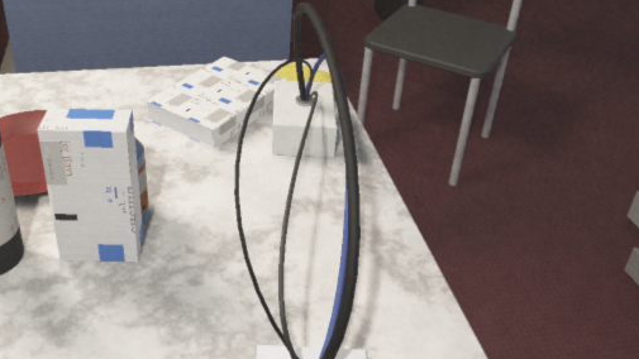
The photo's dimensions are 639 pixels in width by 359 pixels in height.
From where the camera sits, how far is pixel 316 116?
97.8 centimetres

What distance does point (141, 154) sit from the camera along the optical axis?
0.797m

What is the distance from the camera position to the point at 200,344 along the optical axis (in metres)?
0.709

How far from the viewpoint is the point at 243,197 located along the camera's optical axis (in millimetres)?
905

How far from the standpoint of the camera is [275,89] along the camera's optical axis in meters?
1.035

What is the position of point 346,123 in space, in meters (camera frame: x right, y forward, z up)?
(0.022, 0.588, 0.047)

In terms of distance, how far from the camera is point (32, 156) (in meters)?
0.934

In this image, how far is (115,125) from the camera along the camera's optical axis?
2.280 feet

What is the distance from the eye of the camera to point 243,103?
1.032m

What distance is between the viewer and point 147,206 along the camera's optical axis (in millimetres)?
848
